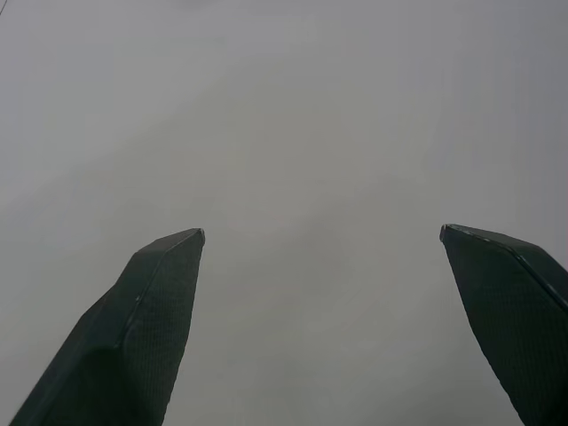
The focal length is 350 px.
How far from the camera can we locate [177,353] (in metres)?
0.08

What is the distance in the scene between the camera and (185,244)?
85mm

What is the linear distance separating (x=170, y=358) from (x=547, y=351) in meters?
0.07

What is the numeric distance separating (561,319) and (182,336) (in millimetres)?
75

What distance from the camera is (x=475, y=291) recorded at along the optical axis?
8.3 cm

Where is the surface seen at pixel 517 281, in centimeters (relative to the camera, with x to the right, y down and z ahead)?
(4.7, 1.3, 6.9)

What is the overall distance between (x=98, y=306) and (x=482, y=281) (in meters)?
0.08

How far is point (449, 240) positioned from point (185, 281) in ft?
0.23

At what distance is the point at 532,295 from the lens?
65 mm

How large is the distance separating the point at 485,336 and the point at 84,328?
0.08m

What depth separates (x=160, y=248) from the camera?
0.08 meters

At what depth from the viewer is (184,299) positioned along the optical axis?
0.08 m

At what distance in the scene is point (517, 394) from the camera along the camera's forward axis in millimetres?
68

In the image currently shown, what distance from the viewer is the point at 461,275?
90mm

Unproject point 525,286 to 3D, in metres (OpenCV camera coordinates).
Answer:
(0.047, 0.014, 0.067)

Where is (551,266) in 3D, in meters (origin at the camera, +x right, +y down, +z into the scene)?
(0.052, 0.010, 0.067)

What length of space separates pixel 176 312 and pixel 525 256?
74mm

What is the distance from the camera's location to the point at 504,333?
0.238 feet
